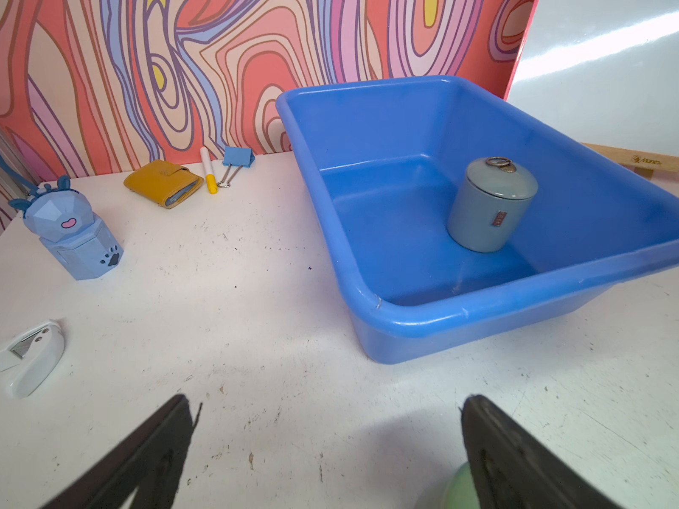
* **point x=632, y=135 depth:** 18 inches
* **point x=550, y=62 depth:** 18 inches
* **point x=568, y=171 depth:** 13 inches
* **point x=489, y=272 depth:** 14 inches
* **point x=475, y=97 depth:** 17 inches
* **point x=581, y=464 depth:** 9 inches
